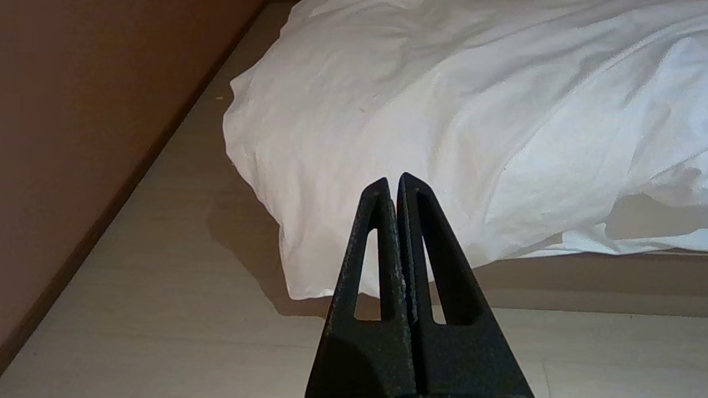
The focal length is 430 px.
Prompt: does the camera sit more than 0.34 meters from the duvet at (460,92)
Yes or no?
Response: yes

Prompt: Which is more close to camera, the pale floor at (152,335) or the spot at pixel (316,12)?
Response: spot at pixel (316,12)

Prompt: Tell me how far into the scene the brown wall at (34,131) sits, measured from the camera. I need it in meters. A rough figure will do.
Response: 1.04

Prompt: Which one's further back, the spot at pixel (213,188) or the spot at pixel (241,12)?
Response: spot at pixel (241,12)

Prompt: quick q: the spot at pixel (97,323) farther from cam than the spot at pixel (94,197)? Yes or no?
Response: no

